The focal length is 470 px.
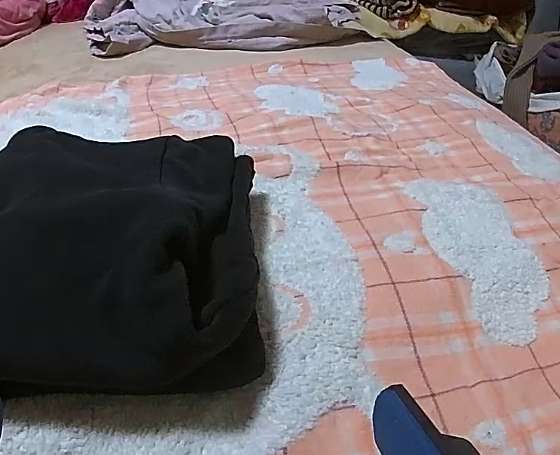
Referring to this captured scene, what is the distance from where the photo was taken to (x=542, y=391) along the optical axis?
0.691 ft

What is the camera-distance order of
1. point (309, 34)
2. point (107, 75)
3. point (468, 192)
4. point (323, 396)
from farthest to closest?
point (309, 34)
point (107, 75)
point (468, 192)
point (323, 396)

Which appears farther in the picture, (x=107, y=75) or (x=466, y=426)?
(x=107, y=75)

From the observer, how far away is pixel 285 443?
18.8cm

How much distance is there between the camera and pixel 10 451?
0.173 meters

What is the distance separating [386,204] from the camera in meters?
0.349

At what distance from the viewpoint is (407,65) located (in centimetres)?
70.7

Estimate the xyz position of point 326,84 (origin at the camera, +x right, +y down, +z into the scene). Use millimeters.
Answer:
(69, -198, 623)

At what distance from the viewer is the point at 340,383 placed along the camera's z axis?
213 mm

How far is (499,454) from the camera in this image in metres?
0.180

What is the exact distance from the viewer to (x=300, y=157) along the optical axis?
416mm

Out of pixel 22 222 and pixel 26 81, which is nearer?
pixel 22 222

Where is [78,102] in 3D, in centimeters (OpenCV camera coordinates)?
(-26.5, -17.5, 56.9)

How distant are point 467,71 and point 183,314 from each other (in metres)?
1.589

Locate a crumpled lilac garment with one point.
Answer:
(215, 14)

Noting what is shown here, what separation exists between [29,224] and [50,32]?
1.434 meters

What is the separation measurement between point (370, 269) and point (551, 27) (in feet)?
5.722

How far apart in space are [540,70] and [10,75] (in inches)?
57.34
